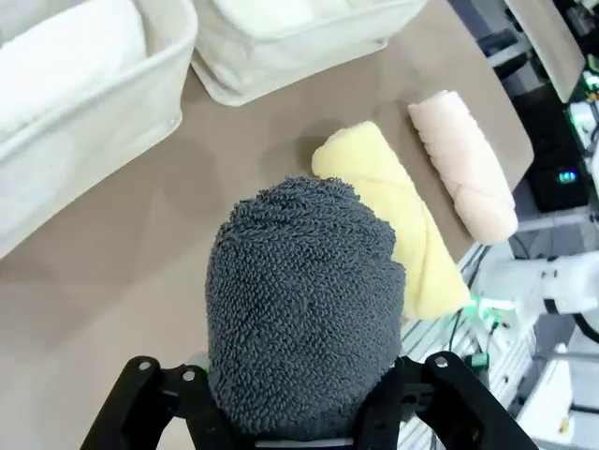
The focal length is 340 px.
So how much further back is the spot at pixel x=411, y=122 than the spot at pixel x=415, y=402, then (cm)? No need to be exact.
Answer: About 35 centimetres further away.
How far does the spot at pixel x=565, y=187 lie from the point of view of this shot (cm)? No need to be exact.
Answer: It's 164 centimetres away.
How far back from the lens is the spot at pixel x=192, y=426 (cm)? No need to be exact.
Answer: It's about 8 centimetres away.
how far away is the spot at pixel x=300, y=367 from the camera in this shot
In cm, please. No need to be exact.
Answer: Estimated at 9 centimetres.
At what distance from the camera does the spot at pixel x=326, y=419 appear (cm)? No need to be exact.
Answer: 8 centimetres.
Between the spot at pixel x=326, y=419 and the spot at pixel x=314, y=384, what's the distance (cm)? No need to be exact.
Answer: I get 1 centimetre.
